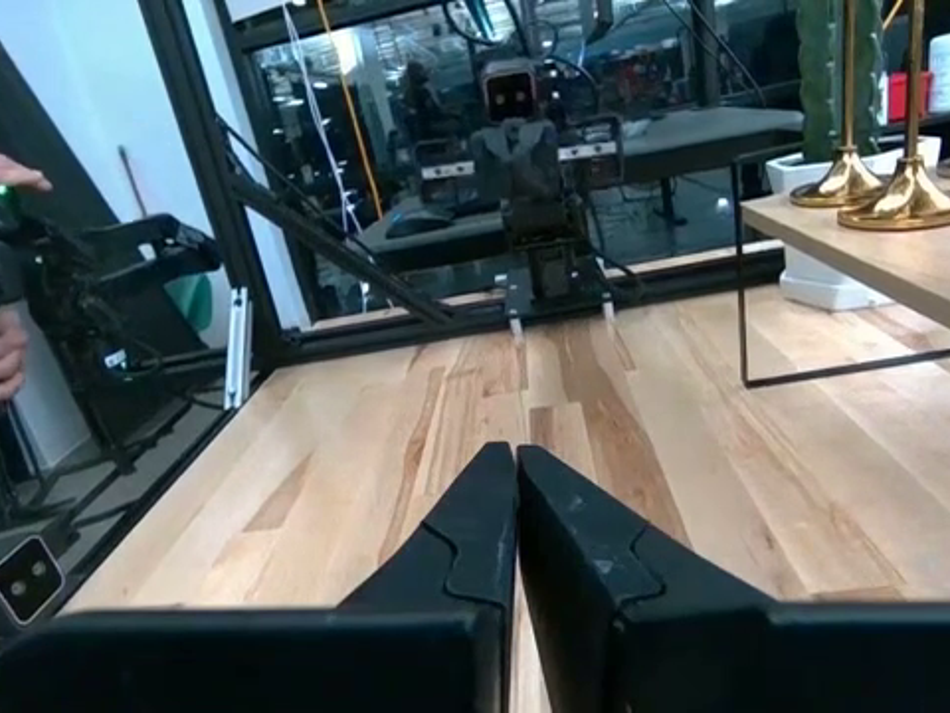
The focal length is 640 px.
what sideways move puts the gripper in line with the gold candlestick located at x=913, y=206? Tell me briefly. Estimate: 228mm right.
In the wrist camera's image, what's the vertical gap between the gold candlestick located at x=913, y=206 and the gripper's pointing direction? Tell me briefly. 13mm up.
What is the forward (approach-axis) distance from the jaw tips to the gold candlestick located at x=913, y=206? Tell me briefly. Roughly 251mm.
